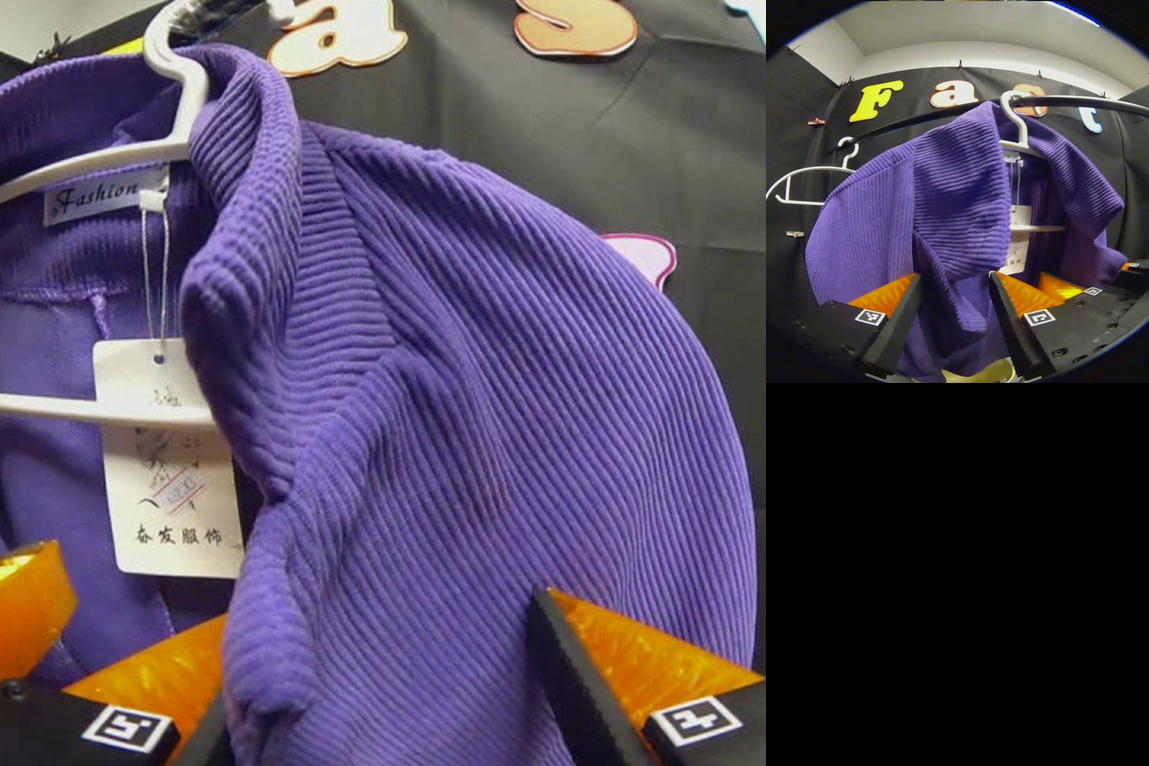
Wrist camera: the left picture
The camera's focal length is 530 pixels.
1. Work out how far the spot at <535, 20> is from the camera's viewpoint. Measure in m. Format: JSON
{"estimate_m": 0.55}
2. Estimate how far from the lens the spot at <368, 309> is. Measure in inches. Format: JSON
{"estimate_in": 5}
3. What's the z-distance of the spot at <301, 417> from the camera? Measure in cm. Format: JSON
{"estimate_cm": 11}
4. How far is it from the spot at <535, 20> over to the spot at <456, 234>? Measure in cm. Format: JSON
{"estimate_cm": 73}
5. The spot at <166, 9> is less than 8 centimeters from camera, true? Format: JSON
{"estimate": false}
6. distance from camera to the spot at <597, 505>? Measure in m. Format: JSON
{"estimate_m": 0.13}
